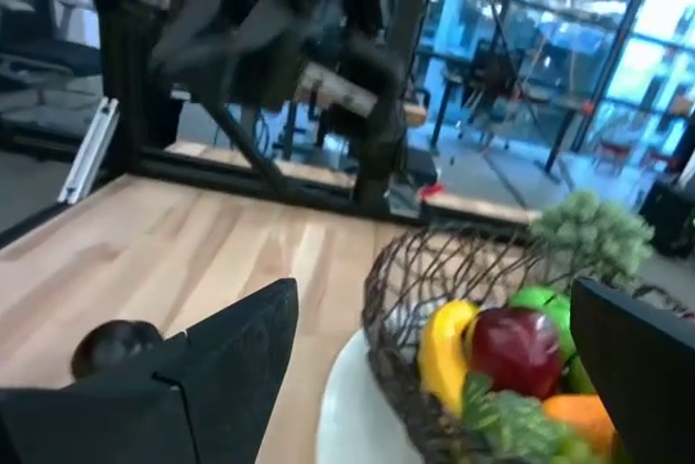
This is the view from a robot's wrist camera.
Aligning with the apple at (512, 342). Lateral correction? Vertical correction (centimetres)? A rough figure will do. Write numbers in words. Right by seven centimetres, down by thirteen centimetres
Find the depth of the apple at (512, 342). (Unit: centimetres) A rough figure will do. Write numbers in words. Thirty-two centimetres
